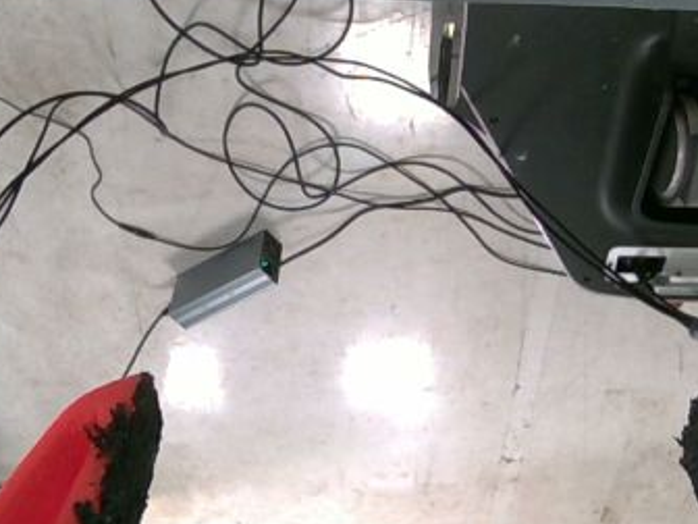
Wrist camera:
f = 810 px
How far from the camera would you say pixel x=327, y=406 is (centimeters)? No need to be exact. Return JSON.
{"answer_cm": 173}
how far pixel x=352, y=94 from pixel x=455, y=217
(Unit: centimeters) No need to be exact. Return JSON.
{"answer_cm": 30}
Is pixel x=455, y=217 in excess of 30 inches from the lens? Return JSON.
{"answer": true}
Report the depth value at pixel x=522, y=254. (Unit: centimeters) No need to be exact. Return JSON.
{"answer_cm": 143}
